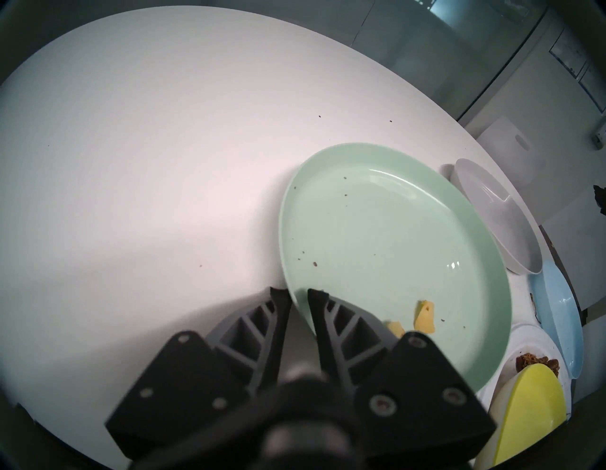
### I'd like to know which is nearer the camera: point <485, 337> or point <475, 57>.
point <485, 337>

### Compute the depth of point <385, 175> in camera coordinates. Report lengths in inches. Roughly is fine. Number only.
9

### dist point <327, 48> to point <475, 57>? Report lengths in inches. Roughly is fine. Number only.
45

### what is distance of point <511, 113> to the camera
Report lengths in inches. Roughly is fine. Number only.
49

